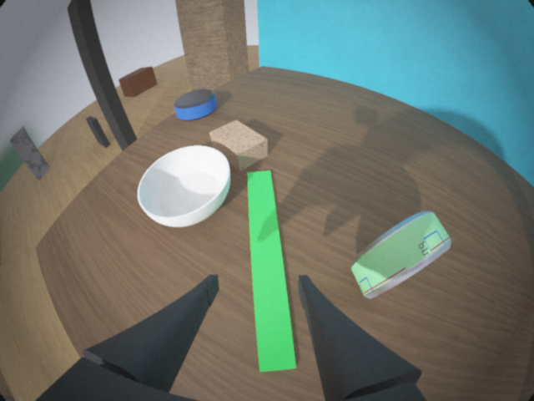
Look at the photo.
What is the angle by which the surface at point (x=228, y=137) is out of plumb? 90 deg
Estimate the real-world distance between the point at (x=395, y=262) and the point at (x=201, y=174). 9 inches
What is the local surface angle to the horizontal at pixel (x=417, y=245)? 22 deg
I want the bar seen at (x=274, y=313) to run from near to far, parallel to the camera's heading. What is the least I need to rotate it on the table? 3 deg
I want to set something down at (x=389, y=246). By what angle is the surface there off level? 46 deg
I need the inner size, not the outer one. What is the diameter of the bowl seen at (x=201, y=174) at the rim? 4 inches
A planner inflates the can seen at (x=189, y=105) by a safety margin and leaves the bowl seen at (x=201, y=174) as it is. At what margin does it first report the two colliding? 6 inches
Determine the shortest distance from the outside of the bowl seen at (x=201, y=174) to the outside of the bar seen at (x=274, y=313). 1 inch
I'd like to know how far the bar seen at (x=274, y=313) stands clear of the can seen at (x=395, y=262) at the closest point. 2 inches
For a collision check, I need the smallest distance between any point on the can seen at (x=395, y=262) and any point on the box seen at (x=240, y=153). 7 inches
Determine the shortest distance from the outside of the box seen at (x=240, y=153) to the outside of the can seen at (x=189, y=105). 4 inches
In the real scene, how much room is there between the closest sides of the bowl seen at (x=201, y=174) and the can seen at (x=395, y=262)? 5 inches
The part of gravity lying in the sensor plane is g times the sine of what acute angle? 38 deg
